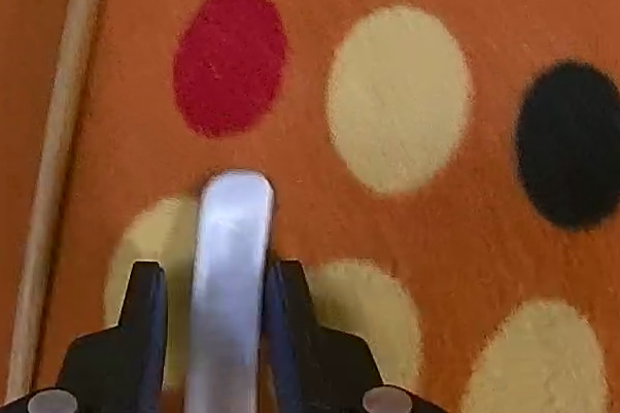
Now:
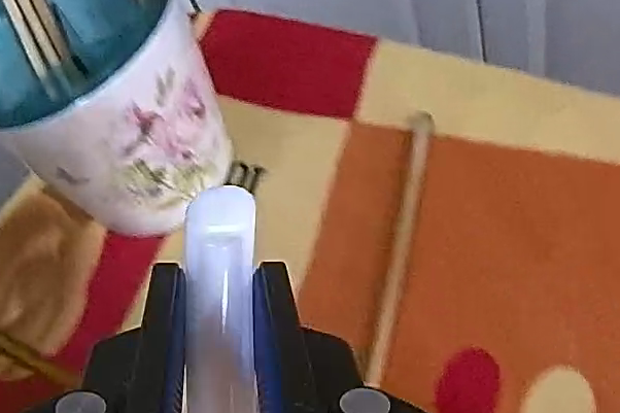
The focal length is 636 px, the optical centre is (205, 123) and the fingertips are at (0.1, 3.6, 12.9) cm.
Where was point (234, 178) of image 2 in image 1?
out of view
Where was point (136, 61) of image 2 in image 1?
out of view
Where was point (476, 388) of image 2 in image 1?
[245, 49]
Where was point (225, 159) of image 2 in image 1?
out of view
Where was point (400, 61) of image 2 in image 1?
out of view
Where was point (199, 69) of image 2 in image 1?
out of view
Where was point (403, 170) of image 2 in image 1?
out of view
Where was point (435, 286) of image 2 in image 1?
out of view
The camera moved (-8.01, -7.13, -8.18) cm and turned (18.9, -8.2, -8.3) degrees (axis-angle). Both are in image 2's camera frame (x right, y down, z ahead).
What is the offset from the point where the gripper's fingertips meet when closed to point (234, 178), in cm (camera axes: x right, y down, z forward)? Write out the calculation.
In image 1: out of view, so can't triangulate
Depth by eye ≈ 34.2 cm
Right of the camera = (x - centre x) × depth / focal length = (234 - 205) × 34.2 / 636 = 1.6 cm
Down from the camera = (y - centre y) × depth / focal length = (178 - 123) × 34.2 / 636 = 3.0 cm
Offset = (right, down, depth) - fingertips = (1.6, 3.0, 34.2) - (0.1, 3.6, 12.9) = (1.5, -0.6, 21.3) cm
Is that point where the fingertips would close? no
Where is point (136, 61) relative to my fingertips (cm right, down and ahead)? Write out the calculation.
In image 1: out of view, so can't triangulate
Depth by eye ≈ 25.4 cm
Right of the camera = (x - centre x) × depth / focal length = (136 - 205) × 25.4 / 636 = -2.8 cm
Down from the camera = (y - centre y) × depth / focal length = (61 - 123) × 25.4 / 636 = -2.5 cm
Offset = (right, down, depth) - fingertips = (-2.8, -2.5, 25.4) - (0.1, 3.6, 12.9) = (-2.9, -6.1, 12.5) cm
Is that point where the fingertips would close? no
